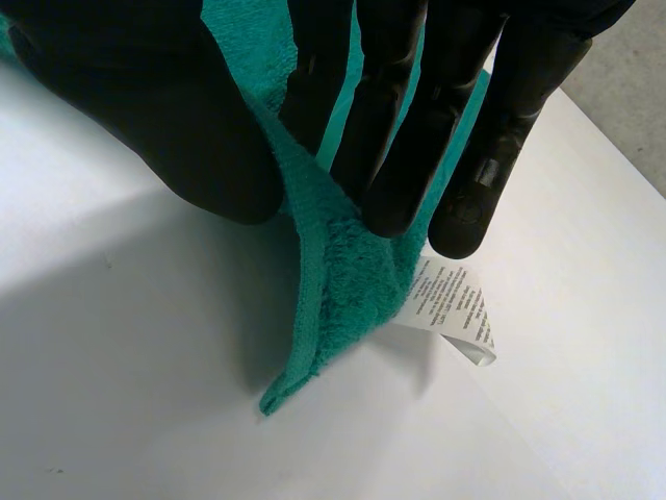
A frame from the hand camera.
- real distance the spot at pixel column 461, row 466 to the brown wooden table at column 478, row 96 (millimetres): not found
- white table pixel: column 134, row 397
